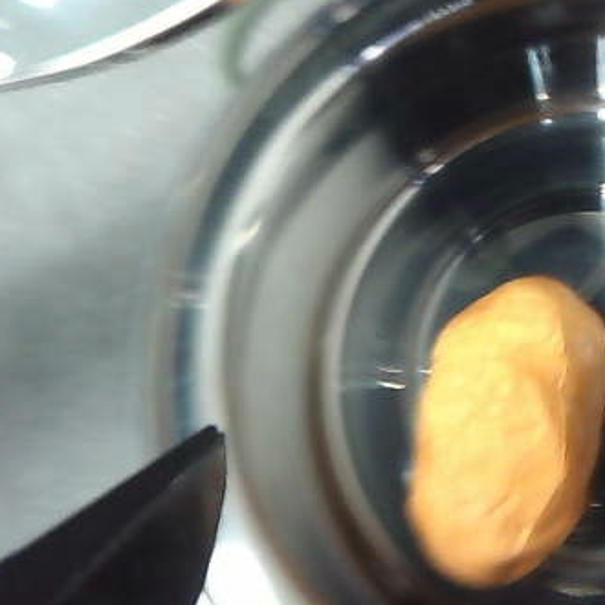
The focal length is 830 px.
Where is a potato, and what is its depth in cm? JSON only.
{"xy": [512, 396], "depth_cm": 23.4}
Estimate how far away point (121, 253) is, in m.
0.40
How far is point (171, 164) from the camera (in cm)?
41.1
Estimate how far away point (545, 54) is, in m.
0.28
